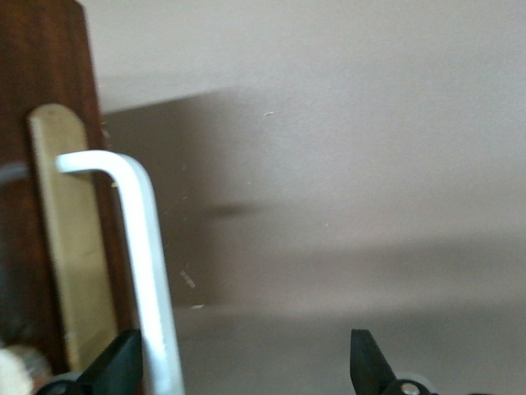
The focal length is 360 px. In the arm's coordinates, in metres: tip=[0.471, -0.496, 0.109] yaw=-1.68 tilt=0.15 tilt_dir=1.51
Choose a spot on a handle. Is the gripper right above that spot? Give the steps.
Handle: at (163, 378)
Where the gripper would land: (279, 267)
Error right in the picture ≈ -0.029 m
Error up in the picture ≈ -0.006 m
Picture right, in the arm's axes = (cos(yaw), sin(yaw)) = (cos(-1.68), sin(-1.68)) = (-0.109, -0.994)
Picture up, in the arm's axes = (-sin(yaw), cos(yaw)) = (0.994, -0.109)
Move = error right * picture right + error up * picture up = -0.029 * (-0.109, -0.994) + (-0.006) * (0.994, -0.109) = (-0.003, 0.029) m
New position = tip + move = (0.471, -0.496) + (-0.003, 0.029) = (0.468, -0.467) m
Distance to move = sqrt((-0.003)^2 + 0.029^2) = 0.029 m
Lined up (within 0.02 m)? 0.029 >= 0.02, so no
